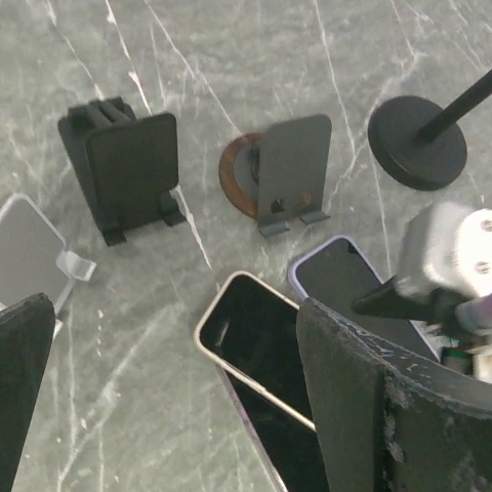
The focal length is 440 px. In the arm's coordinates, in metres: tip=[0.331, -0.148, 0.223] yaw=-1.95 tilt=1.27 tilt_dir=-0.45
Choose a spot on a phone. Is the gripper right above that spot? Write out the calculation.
Phone: at (332, 276)
Going straight down, the gripper lands at: (125, 369)
Error right in the picture: about 0.177 m
Error up in the picture: about 0.085 m
Picture right, in the arm's axes = (cos(yaw), sin(yaw)) = (cos(-1.95), sin(-1.95)) = (-0.370, -0.929)
Picture up, in the arm's axes = (-sin(yaw), cos(yaw)) = (0.929, -0.370)
Move = error right * picture right + error up * picture up = 0.177 * (-0.370, -0.929) + 0.085 * (0.929, -0.370) = (0.013, -0.196) m
Target = tip + move = (0.331, -0.148) + (0.013, -0.196) = (0.344, -0.344) m
Distance to move = sqrt(0.013^2 + (-0.196)^2) = 0.196 m
Lined up (within 0.02 m)? 0.196 >= 0.02, so no
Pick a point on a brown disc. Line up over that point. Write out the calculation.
Brown disc: at (242, 202)
Going straight down, the gripper lands at: (125, 369)
Error right in the picture: about 0.096 m
Error up in the picture: about 0.150 m
Picture right, in the arm's axes = (cos(yaw), sin(yaw)) = (cos(-1.95), sin(-1.95)) = (-0.370, -0.929)
Picture up, in the arm's axes = (-sin(yaw), cos(yaw)) = (0.929, -0.370)
Move = error right * picture right + error up * picture up = 0.096 * (-0.370, -0.929) + 0.150 * (0.929, -0.370) = (0.104, -0.145) m
Target = tip + move = (0.331, -0.148) + (0.104, -0.145) = (0.435, -0.293) m
Distance to move = sqrt(0.104^2 + (-0.145)^2) = 0.178 m
Lined up already (within 0.02 m)? 0.178 >= 0.02, so no
